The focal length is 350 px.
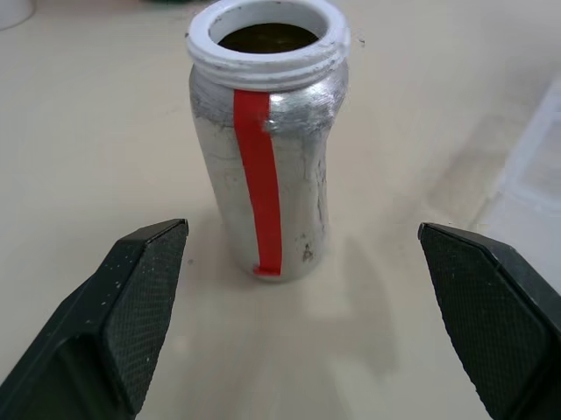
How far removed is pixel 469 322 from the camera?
0.248 ft

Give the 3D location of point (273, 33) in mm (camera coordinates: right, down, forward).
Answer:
(-2, -59, 113)

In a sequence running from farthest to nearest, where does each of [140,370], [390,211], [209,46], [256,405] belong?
[390,211]
[256,405]
[209,46]
[140,370]

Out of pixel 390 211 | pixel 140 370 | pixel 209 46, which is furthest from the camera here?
pixel 390 211

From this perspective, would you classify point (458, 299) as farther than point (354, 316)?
No

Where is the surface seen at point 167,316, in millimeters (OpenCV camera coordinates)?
(-27, 26, 84)

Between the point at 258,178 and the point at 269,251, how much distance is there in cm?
4.2

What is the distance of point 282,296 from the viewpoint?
162mm

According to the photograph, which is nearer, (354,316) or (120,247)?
(120,247)

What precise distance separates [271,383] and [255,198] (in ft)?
0.251

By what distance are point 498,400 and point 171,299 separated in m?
0.075

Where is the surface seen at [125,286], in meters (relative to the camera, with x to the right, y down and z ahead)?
(-0.029, 0.014, 0.064)

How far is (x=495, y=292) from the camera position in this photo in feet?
0.221

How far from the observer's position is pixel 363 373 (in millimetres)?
140

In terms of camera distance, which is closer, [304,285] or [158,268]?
[158,268]

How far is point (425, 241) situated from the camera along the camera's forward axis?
0.326 ft

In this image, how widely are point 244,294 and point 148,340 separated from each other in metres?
0.092

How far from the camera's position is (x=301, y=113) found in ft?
0.322

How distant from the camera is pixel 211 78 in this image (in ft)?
0.317

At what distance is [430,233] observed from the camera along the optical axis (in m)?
0.097

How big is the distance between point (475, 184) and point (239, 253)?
0.477 ft

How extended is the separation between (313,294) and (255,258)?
0.034 meters

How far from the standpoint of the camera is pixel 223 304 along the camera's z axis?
15.9 centimetres
